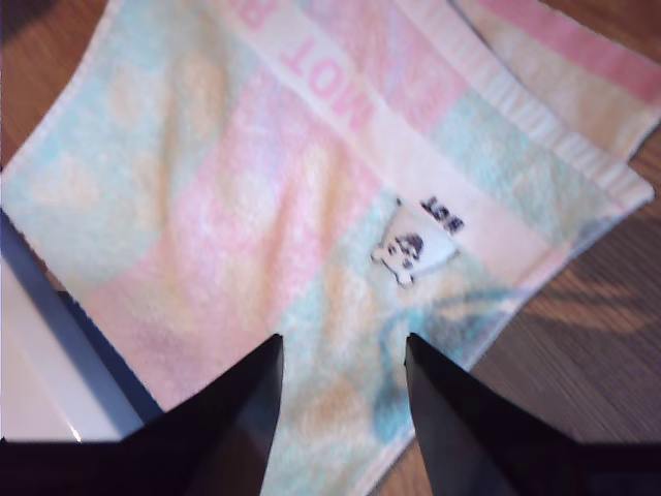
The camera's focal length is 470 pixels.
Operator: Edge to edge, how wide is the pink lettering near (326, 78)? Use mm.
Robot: Just about 16 millimeters.
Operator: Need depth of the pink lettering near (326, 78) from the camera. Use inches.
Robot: About 8.6 inches.
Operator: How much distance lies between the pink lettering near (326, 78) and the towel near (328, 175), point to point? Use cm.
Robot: I'd say 4.5 centimeters.
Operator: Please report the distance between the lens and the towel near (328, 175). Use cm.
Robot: Close to 21.6 centimeters.
